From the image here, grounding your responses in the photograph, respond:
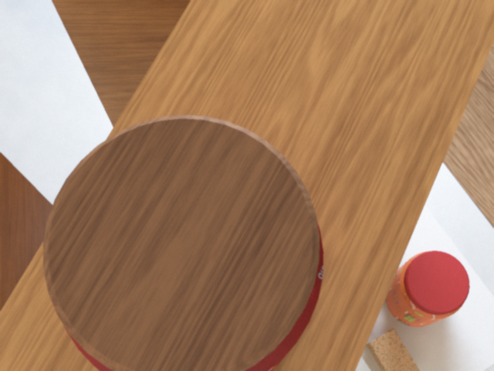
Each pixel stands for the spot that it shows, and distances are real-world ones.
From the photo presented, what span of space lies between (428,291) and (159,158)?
677 millimetres

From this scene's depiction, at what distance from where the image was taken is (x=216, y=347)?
153 mm

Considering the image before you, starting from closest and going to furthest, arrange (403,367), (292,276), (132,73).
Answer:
1. (292,276)
2. (132,73)
3. (403,367)

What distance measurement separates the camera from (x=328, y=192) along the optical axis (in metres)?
0.313

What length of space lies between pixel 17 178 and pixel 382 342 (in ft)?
1.809

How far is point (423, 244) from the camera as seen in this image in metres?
0.928

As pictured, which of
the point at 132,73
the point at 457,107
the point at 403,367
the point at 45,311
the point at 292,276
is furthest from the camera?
the point at 403,367

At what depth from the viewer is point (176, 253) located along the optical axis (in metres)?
0.161

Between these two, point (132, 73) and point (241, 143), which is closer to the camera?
point (241, 143)

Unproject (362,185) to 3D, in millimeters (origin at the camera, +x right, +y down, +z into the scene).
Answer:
(57, 0, 315)

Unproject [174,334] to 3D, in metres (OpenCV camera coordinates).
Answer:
(-0.018, 0.036, 0.154)

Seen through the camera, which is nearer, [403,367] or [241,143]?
[241,143]

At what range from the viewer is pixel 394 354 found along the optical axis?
0.853 meters

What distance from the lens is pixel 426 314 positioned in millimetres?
792

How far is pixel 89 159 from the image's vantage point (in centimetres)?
16.9

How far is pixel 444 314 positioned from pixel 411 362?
0.323ft

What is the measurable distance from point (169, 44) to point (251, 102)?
56 millimetres

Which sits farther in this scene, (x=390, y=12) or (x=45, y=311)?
(x=390, y=12)

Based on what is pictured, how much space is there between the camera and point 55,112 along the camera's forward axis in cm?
99.8

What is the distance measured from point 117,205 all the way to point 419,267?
0.684 m

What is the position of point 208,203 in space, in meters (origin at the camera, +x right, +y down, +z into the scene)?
(-0.010, 0.005, 0.165)

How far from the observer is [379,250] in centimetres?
30.4

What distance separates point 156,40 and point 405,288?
427 mm
